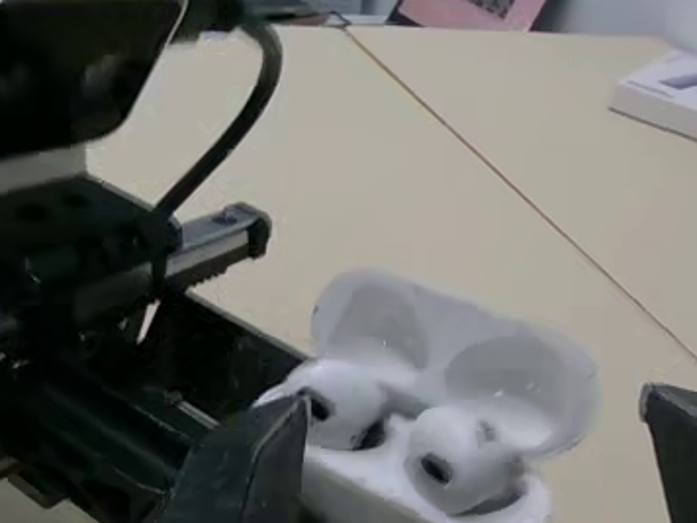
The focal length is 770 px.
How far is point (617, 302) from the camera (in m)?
0.41
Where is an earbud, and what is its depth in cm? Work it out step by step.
Position in the image: (461, 465)
Opposite edges: (416, 419), (498, 501)
Span in the image = √((498 - 416)² + (501 - 419)²) = 116 px
True span ≈ 1.7 cm
Distance = focal length · true span / span in the image = 770 · 1.7 / 116 = 11.3 cm
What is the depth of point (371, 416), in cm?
12.4
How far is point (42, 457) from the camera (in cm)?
14.0
